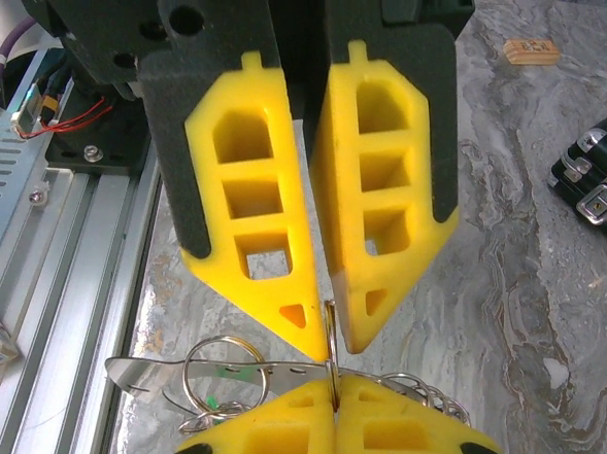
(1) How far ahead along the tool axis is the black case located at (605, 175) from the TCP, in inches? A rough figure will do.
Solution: The black case located at (605, 175) lies ahead of the gripper tips, along the gripper axis, by 10 in.
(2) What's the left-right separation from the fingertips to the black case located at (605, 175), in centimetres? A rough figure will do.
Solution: For the fingers to line up with the black case located at (605, 175), the hand should shift 22 cm right.
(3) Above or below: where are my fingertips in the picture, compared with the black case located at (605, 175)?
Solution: The fingertips appear below the black case located at (605, 175) in the picture.
